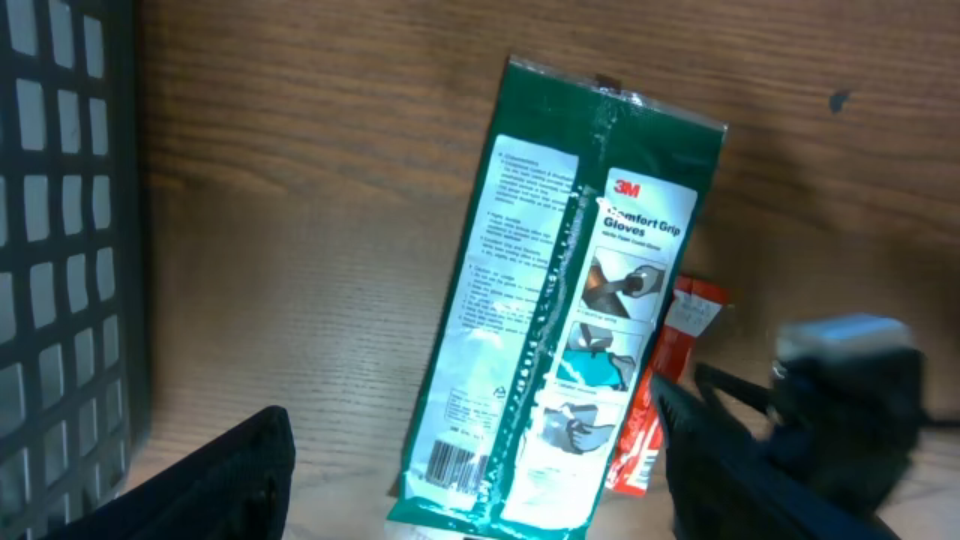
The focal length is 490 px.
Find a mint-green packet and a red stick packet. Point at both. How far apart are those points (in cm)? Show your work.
Mint-green packet: pixel (597, 162), depth ≈ 29.0 cm
Red stick packet: pixel (698, 294), depth ≈ 31.2 cm
Gap in the image plane ≈ 10.6 cm
Depth gap = 31.2 − 29.0 = 2.2 cm
Straight-line distance = √(gap in the image plane² + depth gap²) = √(10.6² + 2.2²) = 10.8 cm
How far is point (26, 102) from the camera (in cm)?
18.7
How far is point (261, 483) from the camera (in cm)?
8.3
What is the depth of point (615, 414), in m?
0.316
